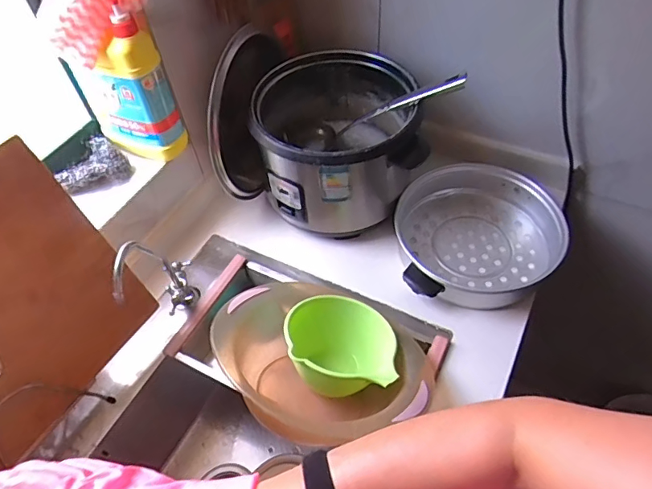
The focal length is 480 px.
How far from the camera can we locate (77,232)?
593mm

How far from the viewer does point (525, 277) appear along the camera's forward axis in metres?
0.769

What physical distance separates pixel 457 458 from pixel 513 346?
1.314ft

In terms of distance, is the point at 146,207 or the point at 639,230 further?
the point at 639,230

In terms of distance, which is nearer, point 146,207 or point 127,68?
point 127,68

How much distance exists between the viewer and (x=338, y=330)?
755 mm

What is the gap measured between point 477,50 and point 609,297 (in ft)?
2.175

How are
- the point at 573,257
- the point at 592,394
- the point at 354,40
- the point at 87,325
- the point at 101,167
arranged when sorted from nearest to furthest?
1. the point at 87,325
2. the point at 101,167
3. the point at 354,40
4. the point at 573,257
5. the point at 592,394

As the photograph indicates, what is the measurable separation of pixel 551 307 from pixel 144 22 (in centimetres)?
115.4

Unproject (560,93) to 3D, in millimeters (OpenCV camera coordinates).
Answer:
(367, -236, 748)

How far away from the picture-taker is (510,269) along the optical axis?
0.789m

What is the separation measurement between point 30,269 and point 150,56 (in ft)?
1.086

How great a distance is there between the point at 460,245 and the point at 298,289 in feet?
0.952

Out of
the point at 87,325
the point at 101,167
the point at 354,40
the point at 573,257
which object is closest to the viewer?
the point at 87,325

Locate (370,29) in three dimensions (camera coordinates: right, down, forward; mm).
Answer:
(78, -380, 843)

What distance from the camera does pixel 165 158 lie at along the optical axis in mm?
772

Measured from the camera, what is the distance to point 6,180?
52.2cm

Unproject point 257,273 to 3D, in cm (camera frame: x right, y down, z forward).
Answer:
(-11.8, 5.1, 82.2)

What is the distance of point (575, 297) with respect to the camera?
1.186m

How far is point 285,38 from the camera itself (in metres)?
0.877

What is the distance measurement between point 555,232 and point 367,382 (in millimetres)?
413

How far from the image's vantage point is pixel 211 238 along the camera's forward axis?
861 mm
